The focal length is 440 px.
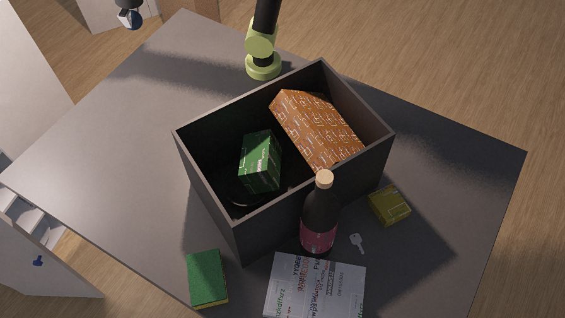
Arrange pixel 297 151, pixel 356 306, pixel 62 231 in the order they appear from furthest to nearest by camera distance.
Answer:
pixel 62 231
pixel 297 151
pixel 356 306

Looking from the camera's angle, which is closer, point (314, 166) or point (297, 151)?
point (314, 166)

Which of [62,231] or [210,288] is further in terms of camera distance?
[62,231]

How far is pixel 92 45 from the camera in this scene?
241.9cm

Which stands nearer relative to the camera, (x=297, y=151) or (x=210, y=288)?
(x=210, y=288)

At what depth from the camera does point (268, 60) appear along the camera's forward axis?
1233 millimetres

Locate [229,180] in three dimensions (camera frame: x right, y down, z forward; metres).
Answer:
(-0.128, 0.052, 1.064)

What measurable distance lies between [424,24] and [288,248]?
6.339ft

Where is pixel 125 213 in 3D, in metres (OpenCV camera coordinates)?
(-0.373, 0.129, 1.047)

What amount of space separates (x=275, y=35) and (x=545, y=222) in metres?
1.403

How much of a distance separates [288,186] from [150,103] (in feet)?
1.530

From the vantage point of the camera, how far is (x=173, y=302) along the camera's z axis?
5.463 feet

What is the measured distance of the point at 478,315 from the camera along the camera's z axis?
63.97 inches

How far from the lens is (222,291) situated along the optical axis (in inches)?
35.96

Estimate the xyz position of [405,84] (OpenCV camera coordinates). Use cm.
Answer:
(62.2, -37.9, 223.9)

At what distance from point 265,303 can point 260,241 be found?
0.127 metres

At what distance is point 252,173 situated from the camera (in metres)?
0.955

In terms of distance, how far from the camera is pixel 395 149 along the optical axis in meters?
1.136

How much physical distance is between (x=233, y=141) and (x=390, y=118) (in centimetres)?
43.6

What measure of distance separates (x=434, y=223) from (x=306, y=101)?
0.410 metres

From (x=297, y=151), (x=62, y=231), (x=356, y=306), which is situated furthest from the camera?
(x=62, y=231)

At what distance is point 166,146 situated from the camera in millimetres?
1150

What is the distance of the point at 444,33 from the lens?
2.434 m
